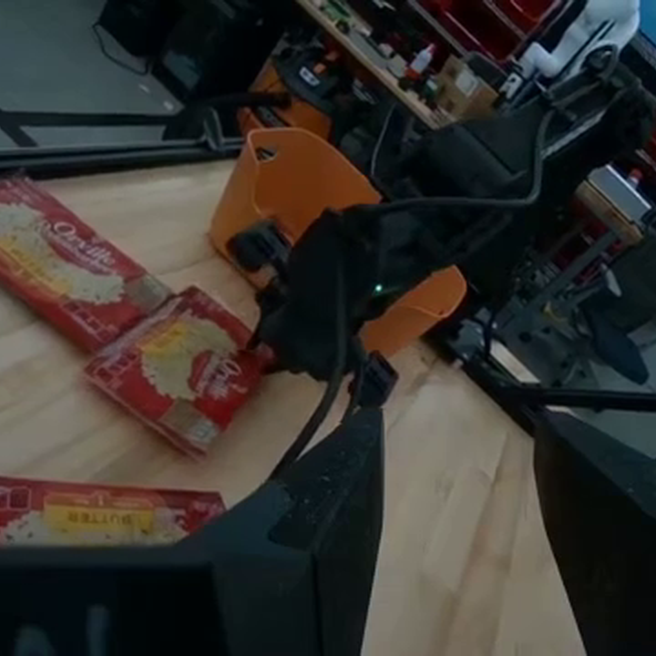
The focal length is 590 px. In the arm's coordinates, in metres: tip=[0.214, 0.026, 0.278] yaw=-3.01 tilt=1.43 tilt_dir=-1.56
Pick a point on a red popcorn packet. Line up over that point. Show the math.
Red popcorn packet: at (90, 290)
Spot straight below the gripper: below the image
Error right in the image ≈ -0.111 m
Error up in the image ≈ 0.321 m
Image right, in the arm's axes = (cos(yaw), sin(yaw)) = (cos(-3.01), sin(-3.01)) = (-0.991, -0.131)
Image up, in the arm's axes = (-sin(yaw), cos(yaw)) = (0.131, -0.991)
Move = error right * image right + error up * image up = -0.111 * (-0.991, -0.131) + 0.321 * (0.131, -0.991) = (0.152, -0.304) m
New position = tip + move = (0.214, 0.026) + (0.152, -0.304) = (0.366, -0.278) m
Distance to move = sqrt(0.152^2 + (-0.304)^2) = 0.340 m
Lined up to begin with (within 0.02 m)? 0.340 >= 0.02, so no
